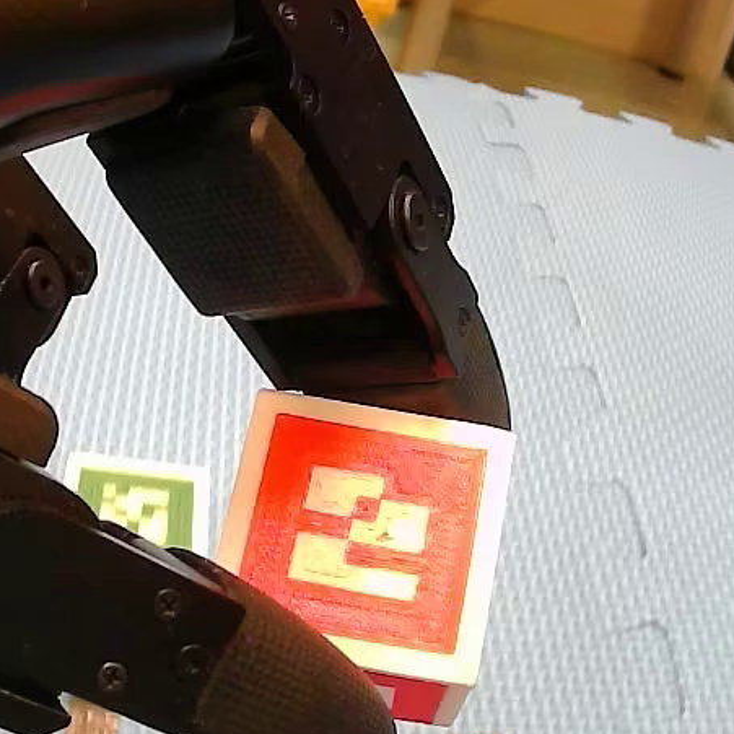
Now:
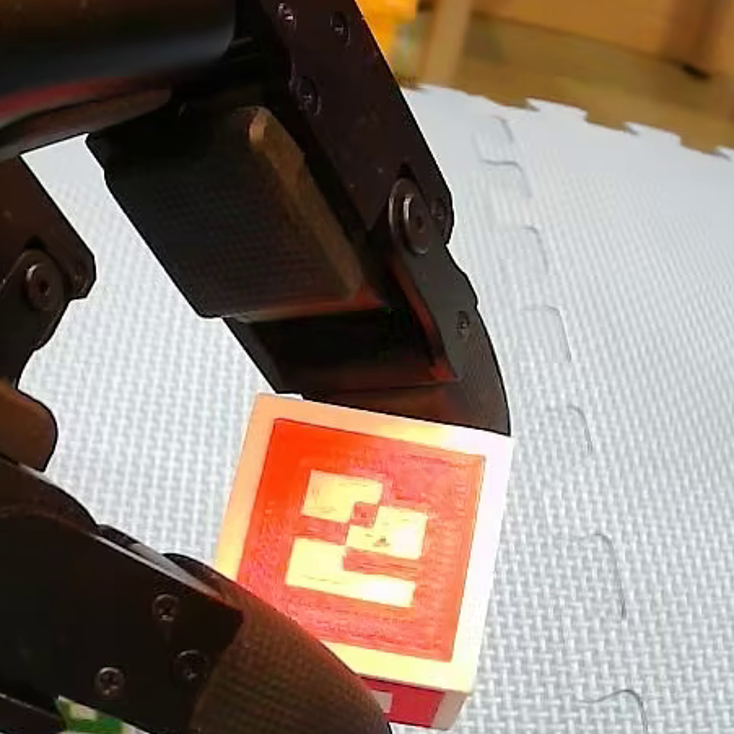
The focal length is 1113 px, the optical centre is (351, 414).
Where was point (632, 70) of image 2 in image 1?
[607, 71]
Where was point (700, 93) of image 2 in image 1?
[675, 94]
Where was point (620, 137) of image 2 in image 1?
[616, 125]
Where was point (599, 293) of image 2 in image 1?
[604, 266]
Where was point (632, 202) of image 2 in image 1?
[630, 184]
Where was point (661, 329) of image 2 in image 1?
[663, 299]
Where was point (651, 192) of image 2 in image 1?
[648, 175]
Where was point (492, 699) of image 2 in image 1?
[528, 628]
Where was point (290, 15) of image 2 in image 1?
on the gripper
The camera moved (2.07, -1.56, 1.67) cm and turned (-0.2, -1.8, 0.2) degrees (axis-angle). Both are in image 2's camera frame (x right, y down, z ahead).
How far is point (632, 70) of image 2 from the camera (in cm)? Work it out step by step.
In image 1: (607, 71)
Lens distortion: too large to triangulate
Depth ≈ 229.2 cm
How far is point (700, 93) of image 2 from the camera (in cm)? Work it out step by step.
In image 1: (675, 94)
Lens distortion: too large to triangulate
Depth ≈ 228.4 cm
